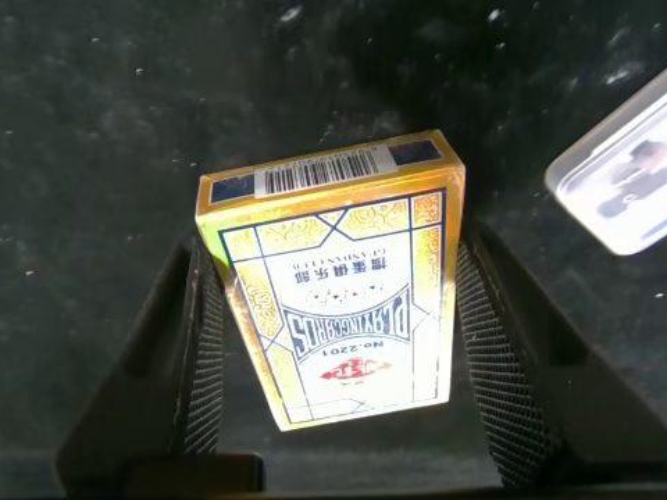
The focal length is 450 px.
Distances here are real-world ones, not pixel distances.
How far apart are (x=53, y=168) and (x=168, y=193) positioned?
27 millimetres

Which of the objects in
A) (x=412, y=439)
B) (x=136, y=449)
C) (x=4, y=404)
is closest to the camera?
(x=136, y=449)

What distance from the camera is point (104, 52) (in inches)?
3.40

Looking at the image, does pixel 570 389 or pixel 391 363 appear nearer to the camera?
pixel 570 389

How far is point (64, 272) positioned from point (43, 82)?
5.5 cm

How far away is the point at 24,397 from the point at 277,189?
0.430 feet

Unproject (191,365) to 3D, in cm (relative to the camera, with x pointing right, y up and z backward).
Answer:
(-2.7, -2.2, -8.4)

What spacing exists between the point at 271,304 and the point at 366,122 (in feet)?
0.169

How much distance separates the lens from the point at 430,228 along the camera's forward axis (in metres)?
0.111

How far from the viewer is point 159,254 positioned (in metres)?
0.122

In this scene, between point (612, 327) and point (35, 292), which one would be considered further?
point (612, 327)

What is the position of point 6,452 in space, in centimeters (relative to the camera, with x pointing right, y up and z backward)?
(-13.7, -8.5, -17.6)

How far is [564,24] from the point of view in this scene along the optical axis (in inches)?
3.90

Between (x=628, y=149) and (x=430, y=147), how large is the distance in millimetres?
48

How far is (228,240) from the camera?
0.104 m

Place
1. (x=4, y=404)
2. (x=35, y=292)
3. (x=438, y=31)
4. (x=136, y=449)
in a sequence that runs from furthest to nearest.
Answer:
(x=4, y=404) > (x=35, y=292) > (x=438, y=31) > (x=136, y=449)

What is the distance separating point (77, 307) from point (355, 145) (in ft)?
0.312

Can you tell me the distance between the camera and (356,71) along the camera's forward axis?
9.8cm

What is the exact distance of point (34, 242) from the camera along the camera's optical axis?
0.113m

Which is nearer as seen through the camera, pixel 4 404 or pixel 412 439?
pixel 4 404

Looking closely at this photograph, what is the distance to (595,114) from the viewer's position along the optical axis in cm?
11.4

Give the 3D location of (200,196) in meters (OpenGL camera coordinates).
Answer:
(-0.031, 0.013, -0.104)

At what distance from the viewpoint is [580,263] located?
149mm
